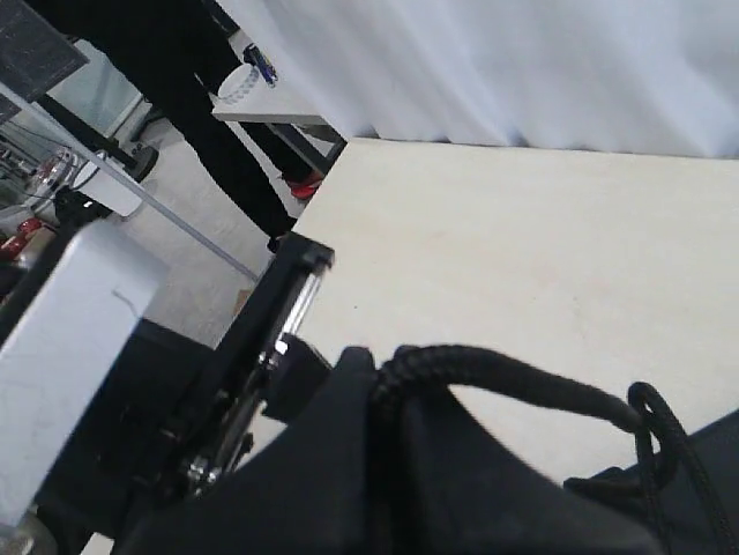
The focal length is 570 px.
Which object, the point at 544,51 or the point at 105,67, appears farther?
the point at 105,67

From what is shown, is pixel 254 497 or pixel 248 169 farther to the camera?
pixel 248 169

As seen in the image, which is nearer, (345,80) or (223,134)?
(345,80)

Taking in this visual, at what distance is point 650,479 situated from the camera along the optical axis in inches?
12.17

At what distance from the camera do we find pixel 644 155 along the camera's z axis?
49.5cm

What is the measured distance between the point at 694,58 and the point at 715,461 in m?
0.270

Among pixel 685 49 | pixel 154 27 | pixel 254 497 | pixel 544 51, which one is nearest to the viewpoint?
pixel 254 497

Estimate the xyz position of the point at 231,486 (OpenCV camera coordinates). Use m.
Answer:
(-0.016, 0.027, 0.066)

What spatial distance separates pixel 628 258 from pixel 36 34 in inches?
45.49

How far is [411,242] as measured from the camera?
0.604m

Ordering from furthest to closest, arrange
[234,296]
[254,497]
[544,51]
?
[234,296] → [544,51] → [254,497]

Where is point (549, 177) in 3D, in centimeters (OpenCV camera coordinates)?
(17.2, -7.3, 54.4)

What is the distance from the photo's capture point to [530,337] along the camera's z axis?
462mm

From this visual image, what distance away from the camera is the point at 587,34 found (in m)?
0.422

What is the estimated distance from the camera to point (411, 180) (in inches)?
25.99

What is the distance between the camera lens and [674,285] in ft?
1.373

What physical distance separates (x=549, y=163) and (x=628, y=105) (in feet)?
0.338

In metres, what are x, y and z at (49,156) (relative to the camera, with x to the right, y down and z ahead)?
(-1.939, -0.592, 3.493)

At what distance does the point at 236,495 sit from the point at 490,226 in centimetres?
50.9

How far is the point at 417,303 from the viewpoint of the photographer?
0.551 metres

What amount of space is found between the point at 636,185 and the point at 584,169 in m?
0.054

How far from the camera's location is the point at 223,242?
2405mm

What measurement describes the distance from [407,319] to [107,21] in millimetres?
1265
